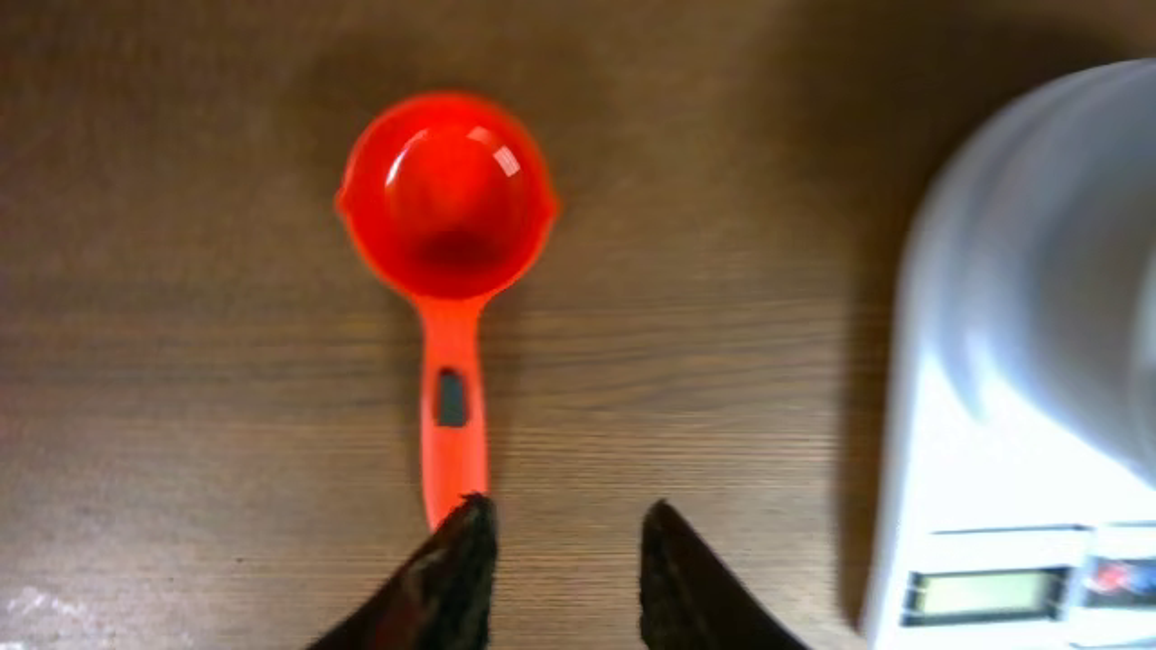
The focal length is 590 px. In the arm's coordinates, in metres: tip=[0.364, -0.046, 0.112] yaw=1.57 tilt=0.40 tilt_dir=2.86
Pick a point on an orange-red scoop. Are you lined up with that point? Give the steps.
Orange-red scoop: at (447, 204)
Spot straight below the gripper: (538, 398)
Offset right in the image: about -0.030 m
Offset up in the image: about 0.066 m
Image right, in the arm's axes = (cos(yaw), sin(yaw)) = (cos(1.57), sin(1.57)) = (0.001, 1.000)
Image up, in the arm's axes = (-sin(yaw), cos(yaw)) = (-1.000, 0.001)
Move = offset right * image right + offset up * image up = -0.030 * (0.001, 1.000) + 0.066 * (-1.000, 0.001) = (-0.066, -0.030) m
Goal = tip + move = (0.364, -0.046) + (-0.066, -0.030) = (0.298, -0.076) m
Distance to move = sqrt((-0.066)^2 + (-0.030)^2) = 0.072 m
Lined up (within 0.02 m)? 0.072 >= 0.02, so no
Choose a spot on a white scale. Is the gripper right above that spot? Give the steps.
White scale: at (1017, 524)
Spot straight below the gripper: (538, 398)
Offset right in the image: about 0.172 m
Offset up in the image: about -0.045 m
Image right, in the arm's axes = (cos(yaw), sin(yaw)) = (cos(1.57), sin(1.57)) = (0.001, 1.000)
Image up, in the arm's axes = (-sin(yaw), cos(yaw)) = (-1.000, 0.001)
Move = offset right * image right + offset up * image up = 0.172 * (0.001, 1.000) + (-0.045) * (-1.000, 0.001) = (0.045, 0.172) m
Goal = tip + move = (0.364, -0.046) + (0.045, 0.172) = (0.409, 0.126) m
Distance to move = sqrt(0.045^2 + 0.172^2) = 0.178 m
Lined up (within 0.02 m)? 0.178 >= 0.02, so no
